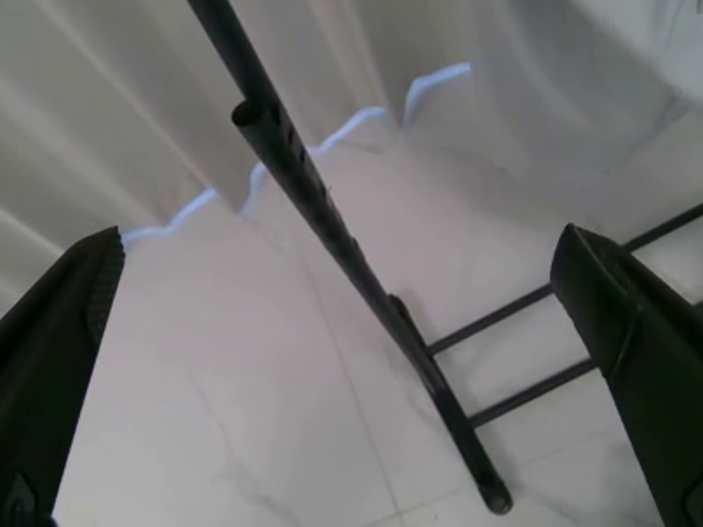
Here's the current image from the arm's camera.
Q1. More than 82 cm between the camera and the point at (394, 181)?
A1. yes

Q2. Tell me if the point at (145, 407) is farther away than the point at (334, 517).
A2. yes

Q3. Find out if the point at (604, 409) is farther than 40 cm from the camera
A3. yes

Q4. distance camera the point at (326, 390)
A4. roughly 105.8 cm

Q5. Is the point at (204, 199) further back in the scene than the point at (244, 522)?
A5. yes

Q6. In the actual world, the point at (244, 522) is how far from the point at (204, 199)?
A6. roughly 73.3 cm

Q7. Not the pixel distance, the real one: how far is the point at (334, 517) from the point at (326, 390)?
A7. roughly 21.9 cm

